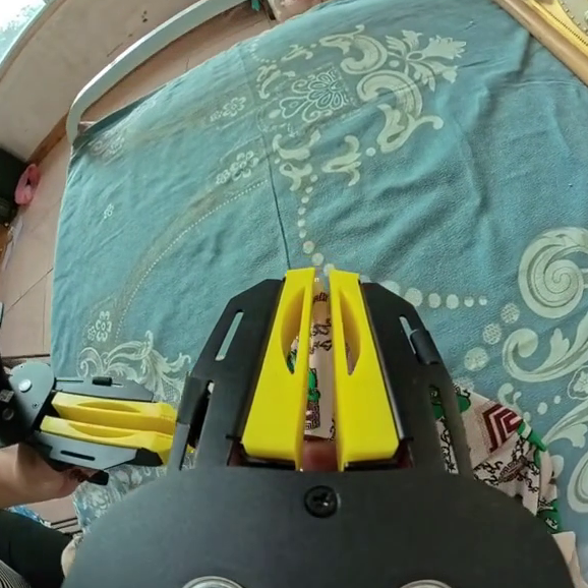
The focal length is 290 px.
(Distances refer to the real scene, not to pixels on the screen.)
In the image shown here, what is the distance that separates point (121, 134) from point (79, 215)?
0.584 ft

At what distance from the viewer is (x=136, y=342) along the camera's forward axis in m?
0.326

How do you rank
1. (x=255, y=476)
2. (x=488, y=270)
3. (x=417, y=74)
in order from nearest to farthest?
(x=255, y=476) → (x=488, y=270) → (x=417, y=74)

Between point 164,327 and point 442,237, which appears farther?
point 164,327

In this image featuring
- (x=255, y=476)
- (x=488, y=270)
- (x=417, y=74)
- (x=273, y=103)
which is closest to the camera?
(x=255, y=476)

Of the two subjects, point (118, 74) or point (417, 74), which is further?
point (118, 74)

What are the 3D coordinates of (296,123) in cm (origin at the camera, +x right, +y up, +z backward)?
(0.0, 20.6, -31.0)

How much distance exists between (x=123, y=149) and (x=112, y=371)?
39.4cm

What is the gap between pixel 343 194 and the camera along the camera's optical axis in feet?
0.878

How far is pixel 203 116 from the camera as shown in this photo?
379 millimetres

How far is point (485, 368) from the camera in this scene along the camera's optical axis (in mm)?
190

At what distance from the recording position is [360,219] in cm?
25.6

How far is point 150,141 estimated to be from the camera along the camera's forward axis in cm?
41.5

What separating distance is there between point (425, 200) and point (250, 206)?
183mm

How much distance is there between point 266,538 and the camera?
0.132ft

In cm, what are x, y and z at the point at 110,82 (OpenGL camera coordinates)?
(-37.5, 40.9, -40.6)

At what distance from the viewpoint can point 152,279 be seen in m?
0.338

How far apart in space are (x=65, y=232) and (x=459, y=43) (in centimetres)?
73.5

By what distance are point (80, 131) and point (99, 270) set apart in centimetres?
39.6

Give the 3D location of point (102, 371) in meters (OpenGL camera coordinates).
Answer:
(-0.267, -0.108, -0.340)

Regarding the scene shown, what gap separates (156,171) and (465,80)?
44.1cm

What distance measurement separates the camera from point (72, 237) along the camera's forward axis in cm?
44.1
